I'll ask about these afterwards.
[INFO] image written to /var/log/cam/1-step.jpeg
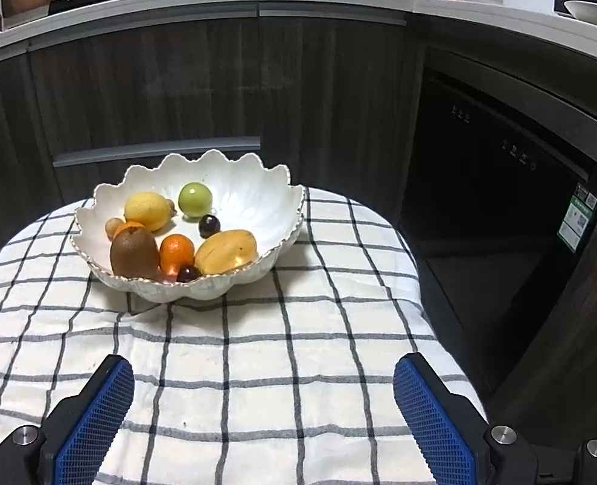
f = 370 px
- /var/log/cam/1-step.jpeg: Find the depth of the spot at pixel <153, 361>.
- I'd estimate 32.2 cm.
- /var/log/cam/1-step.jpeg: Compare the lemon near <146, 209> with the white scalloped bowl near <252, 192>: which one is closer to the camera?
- The closer one is the lemon.
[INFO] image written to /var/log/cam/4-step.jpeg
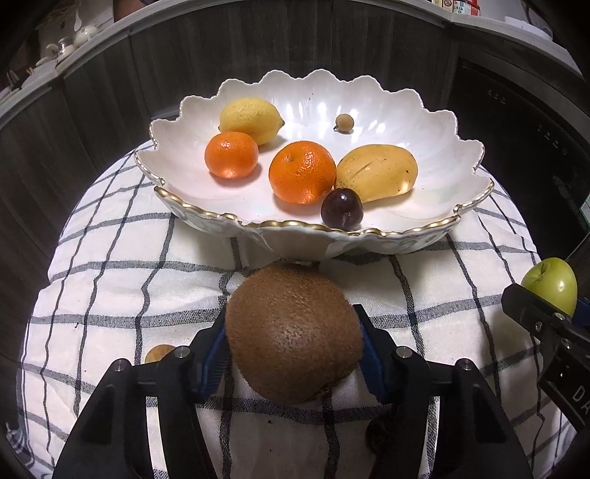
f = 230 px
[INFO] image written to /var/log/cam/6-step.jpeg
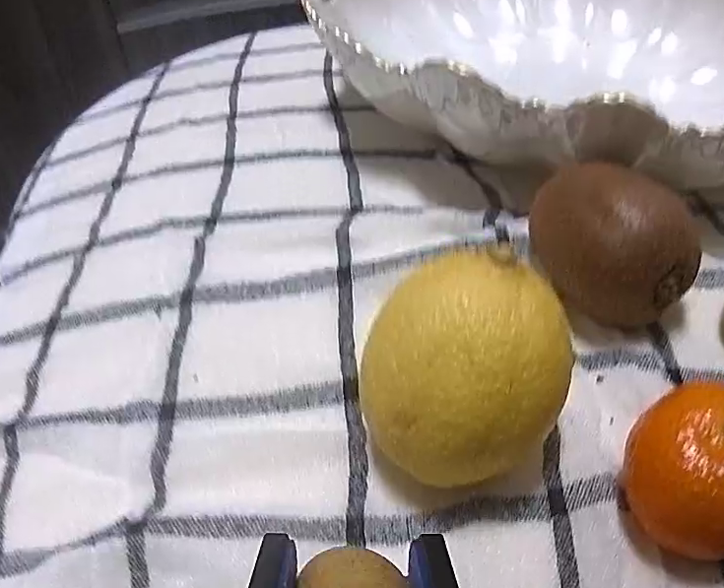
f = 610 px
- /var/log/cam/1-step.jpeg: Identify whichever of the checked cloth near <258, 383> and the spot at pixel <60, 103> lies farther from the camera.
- The spot at pixel <60, 103> is further away.
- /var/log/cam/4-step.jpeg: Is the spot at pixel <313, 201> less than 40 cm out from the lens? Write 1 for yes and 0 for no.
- 1
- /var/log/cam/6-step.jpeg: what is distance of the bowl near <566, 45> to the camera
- Around 38.0 cm.
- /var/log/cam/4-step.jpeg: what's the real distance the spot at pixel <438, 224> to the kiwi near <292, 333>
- Approximately 7.0 cm.
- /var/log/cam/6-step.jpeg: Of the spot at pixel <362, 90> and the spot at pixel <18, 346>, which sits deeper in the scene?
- The spot at pixel <362, 90> is farther.
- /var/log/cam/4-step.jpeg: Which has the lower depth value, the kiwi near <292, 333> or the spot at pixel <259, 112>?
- The kiwi near <292, 333> is closer to the camera.
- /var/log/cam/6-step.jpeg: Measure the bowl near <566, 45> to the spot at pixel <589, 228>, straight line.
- Estimated: 25.8 cm.
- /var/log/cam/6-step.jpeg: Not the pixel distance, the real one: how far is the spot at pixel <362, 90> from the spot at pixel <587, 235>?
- Approximately 13.1 cm.
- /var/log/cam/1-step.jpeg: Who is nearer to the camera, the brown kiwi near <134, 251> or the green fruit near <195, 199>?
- The brown kiwi, by the look of it.
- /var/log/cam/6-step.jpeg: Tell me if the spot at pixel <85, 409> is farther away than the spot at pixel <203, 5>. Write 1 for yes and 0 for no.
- 0
